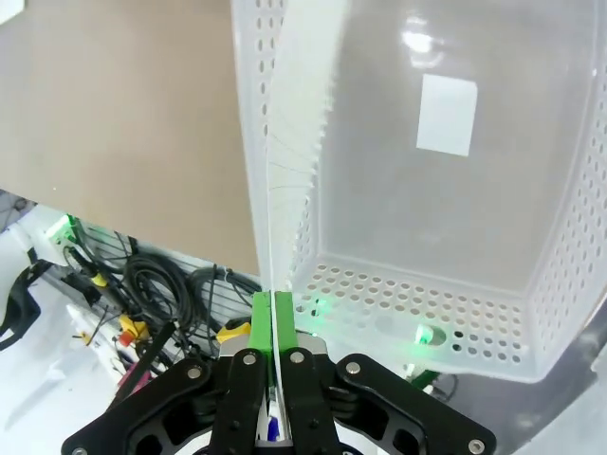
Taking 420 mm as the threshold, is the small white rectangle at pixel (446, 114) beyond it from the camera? No
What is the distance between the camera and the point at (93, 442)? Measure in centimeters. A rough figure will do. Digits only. 6
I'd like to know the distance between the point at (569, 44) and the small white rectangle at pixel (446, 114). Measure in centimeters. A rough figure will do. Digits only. 10
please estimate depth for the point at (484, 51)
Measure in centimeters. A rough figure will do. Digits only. 17
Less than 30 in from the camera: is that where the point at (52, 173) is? Yes
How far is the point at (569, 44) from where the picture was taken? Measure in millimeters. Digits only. 138
